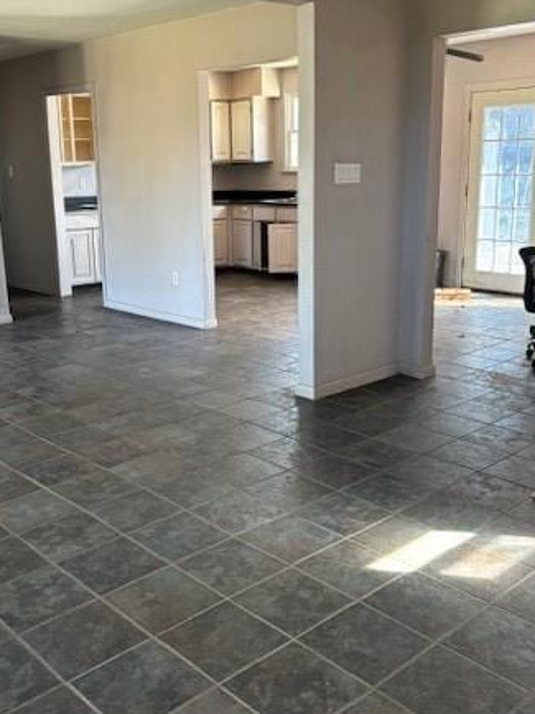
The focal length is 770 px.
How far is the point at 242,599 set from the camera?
2.65m

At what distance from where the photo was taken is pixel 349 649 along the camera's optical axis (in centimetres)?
239

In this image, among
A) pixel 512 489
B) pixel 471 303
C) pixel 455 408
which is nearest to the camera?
pixel 512 489

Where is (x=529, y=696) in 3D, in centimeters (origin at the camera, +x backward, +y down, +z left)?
(-220, 95, -73)

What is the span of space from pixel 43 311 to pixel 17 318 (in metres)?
0.38

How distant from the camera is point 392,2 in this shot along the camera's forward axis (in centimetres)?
473

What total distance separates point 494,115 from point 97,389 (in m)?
5.44

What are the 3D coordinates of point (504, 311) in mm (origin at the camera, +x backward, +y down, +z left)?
(-7483, -439, -2278)

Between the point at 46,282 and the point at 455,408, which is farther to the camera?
the point at 46,282

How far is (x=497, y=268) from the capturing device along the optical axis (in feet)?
27.8

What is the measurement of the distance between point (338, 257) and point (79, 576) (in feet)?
8.78

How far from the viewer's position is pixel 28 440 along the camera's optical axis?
4156 millimetres

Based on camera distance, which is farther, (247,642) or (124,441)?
(124,441)

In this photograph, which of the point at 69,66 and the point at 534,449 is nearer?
the point at 534,449

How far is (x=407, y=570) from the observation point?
9.32 feet

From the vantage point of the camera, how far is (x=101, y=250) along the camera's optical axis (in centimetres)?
768

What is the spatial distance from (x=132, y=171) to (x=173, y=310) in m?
1.35

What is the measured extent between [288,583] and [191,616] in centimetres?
38

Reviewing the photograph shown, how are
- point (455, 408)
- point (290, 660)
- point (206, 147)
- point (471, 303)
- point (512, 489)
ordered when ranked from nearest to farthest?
point (290, 660) → point (512, 489) → point (455, 408) → point (206, 147) → point (471, 303)

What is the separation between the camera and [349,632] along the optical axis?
247 cm

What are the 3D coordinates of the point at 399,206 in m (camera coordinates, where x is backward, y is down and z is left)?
(-5.07, -0.99, -0.86)

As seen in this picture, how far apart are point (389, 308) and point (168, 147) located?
268 centimetres

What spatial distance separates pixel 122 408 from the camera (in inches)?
184
